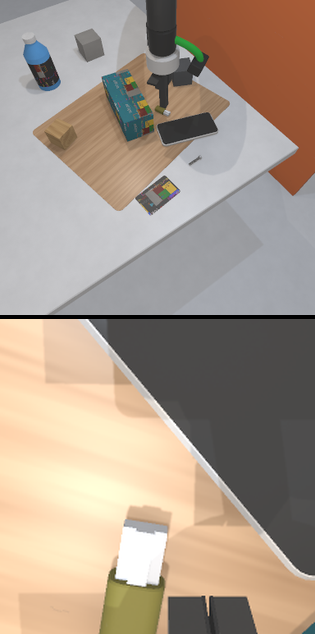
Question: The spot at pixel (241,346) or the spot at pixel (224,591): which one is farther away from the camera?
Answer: That's the spot at pixel (224,591).

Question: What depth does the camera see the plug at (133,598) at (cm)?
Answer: It's about 17.5 cm away.

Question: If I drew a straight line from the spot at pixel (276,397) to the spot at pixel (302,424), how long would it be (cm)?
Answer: About 1.0 cm, straight-line.

